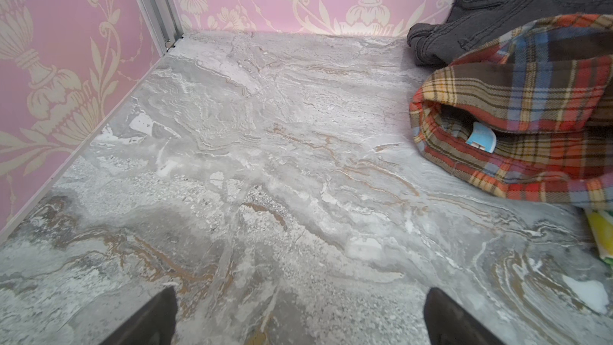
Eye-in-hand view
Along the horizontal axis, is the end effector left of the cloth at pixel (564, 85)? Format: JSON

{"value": true}

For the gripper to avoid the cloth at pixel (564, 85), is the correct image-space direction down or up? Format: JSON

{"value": "down"}

